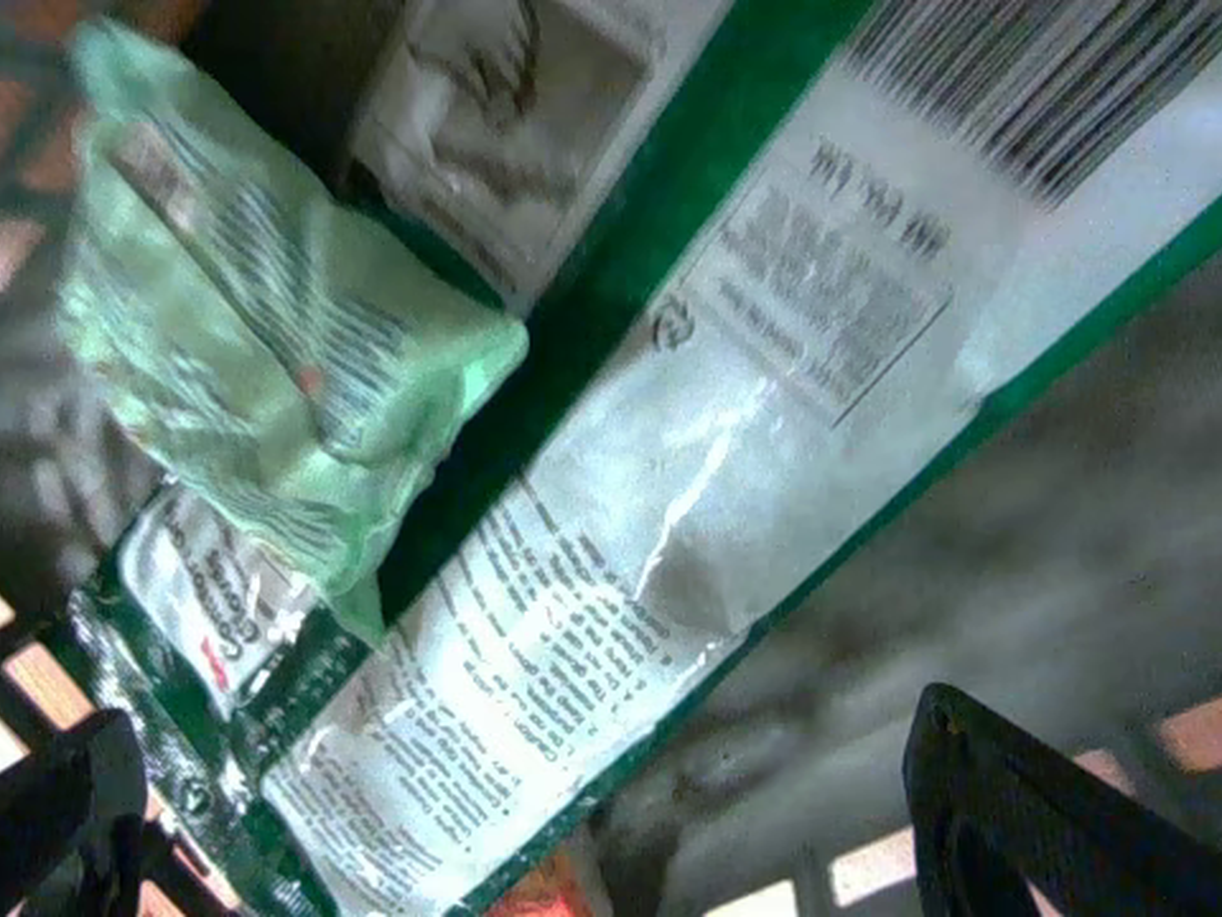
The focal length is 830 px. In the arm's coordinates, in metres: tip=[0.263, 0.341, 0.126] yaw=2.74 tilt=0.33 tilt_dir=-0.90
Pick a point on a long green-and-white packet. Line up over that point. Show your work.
Long green-and-white packet: pixel (709, 457)
Going straight down, the gripper lands at: (599, 546)
Gap right in the image ≈ 0.018 m
Gap up in the image ≈ 0.019 m
Image right, in the arm's axes = (cos(yaw), sin(yaw)) = (cos(2.74), sin(2.74)) = (-0.920, 0.391)
Image up, in the arm's axes = (-sin(yaw), cos(yaw)) = (-0.391, -0.920)
Move = gap right × image right + gap up × image up = 0.018 × (-0.920, 0.391) + 0.019 × (-0.391, -0.920) = (-0.024, -0.010) m
Goal = tip + move = (0.263, 0.341) + (-0.024, -0.010) = (0.239, 0.331) m
Distance to move = √((-0.024)² + (-0.010)²) = 0.026 m
Lined up before moving (within 0.02 m)? 0.026 ≥ 0.02, so no
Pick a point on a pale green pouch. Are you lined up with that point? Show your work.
Pale green pouch: pixel (263, 332)
Going straight down, the gripper lands at: (599, 546)
Gap right in the image ≈ -0.073 m
Gap up in the image ≈ 0.034 m
Image right, in the arm's axes = (cos(yaw), sin(yaw)) = (cos(2.74), sin(2.74)) = (-0.920, 0.391)
Image up, in the arm's axes = (-sin(yaw), cos(yaw)) = (-0.391, -0.920)
Move = gap right × image right + gap up × image up = -0.073 × (-0.920, 0.391) + 0.034 × (-0.391, -0.920) = (0.054, -0.060) m
Goal = tip + move = (0.263, 0.341) + (0.054, -0.060) = (0.317, 0.281) m
Distance to move = √(0.054² + (-0.060)²) = 0.081 m
Lined up (within 0.02 m)? 0.081 ≥ 0.02, so no
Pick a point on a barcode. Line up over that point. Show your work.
Barcode: pixel (1065, 92)
Going straight down, the gripper lands at: (599, 546)
Gap right in the image ≈ 0.061 m
Gap up in the image ≈ 0.075 m
Image right, in the arm's axes = (cos(yaw), sin(yaw)) = (cos(2.74), sin(2.74)) = (-0.920, 0.391)
Image up, in the arm's axes = (-sin(yaw), cos(yaw)) = (-0.391, -0.920)
Move = gap right × image right + gap up × image up = 0.061 × (-0.920, 0.391) + 0.075 × (-0.391, -0.920) = (-0.085, -0.045) m
Goal = tip + move = (0.263, 0.341) + (-0.085, -0.045) = (0.178, 0.296) m
Distance to move = √((-0.085)² + (-0.045)²) = 0.096 m
Lined up before moving (within 0.02 m)? 0.096 ≥ 0.02, so no
